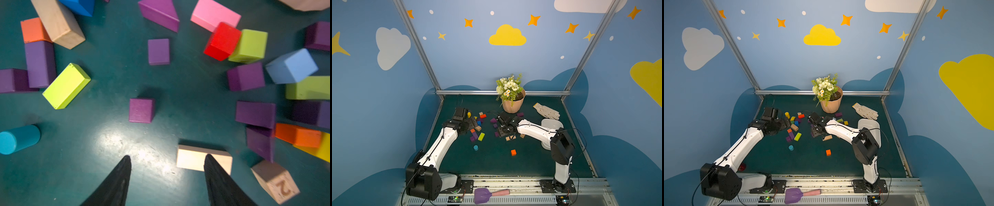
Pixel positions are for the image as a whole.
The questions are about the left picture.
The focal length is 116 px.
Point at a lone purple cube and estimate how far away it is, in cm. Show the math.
Position in the image: (141, 110)
Edge pixels: (141, 122), (142, 98)
Size in the image = √((142 − 141)² + (122 − 98)²) = 24 px
Actual size ≈ 3.0 cm
Depth = focal length × actual size ÷ size in the image = 116 × 3.0 ÷ 24 = 14.5 cm
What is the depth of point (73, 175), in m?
0.179
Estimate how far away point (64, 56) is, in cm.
17.9
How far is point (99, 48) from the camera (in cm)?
17.8
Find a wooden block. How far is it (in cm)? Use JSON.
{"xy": [191, 158], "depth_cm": 16.3}
